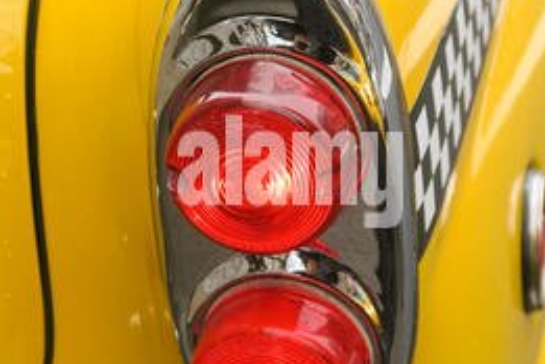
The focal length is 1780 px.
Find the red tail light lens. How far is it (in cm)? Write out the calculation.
Position in the image: (264, 153)
Opposite edges: (209, 235), (316, 72)
Size in pixels = √((316 − 209)² + (235 − 72)²) = 195 px
True size ≈ 9.8 cm
Distance from the camera = focal length × true size ÷ size in pixels = 1780 × 9.8 ÷ 195 = 89.5 cm
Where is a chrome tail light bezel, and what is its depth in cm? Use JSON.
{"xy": [353, 262], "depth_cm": 93.0}
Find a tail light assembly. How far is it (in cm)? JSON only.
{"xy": [287, 256], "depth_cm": 92.6}
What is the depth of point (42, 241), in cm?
97.9
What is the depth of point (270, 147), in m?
0.891
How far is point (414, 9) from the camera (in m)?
1.010
